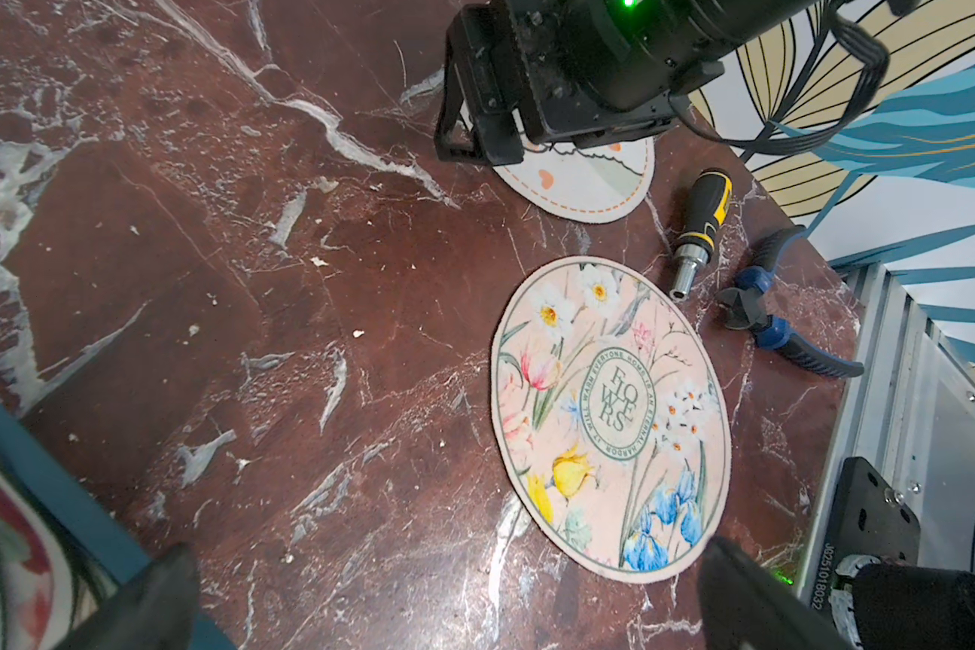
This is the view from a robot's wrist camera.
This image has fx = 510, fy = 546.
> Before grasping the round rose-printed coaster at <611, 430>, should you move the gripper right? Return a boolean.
true
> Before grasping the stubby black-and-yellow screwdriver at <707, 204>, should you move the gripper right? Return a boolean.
true
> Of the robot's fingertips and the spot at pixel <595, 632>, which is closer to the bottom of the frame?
the spot at pixel <595, 632>
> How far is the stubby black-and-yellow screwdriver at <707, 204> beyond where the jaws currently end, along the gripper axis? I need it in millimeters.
294 millimeters
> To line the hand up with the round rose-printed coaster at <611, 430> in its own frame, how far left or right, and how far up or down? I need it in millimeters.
98 millimeters right, then 127 millimeters down
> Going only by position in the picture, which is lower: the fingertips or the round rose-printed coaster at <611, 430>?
the fingertips
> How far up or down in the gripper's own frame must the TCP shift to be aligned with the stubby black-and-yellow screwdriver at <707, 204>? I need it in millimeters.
40 millimeters down
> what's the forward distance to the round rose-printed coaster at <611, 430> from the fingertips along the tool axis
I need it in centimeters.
16.7 centimeters
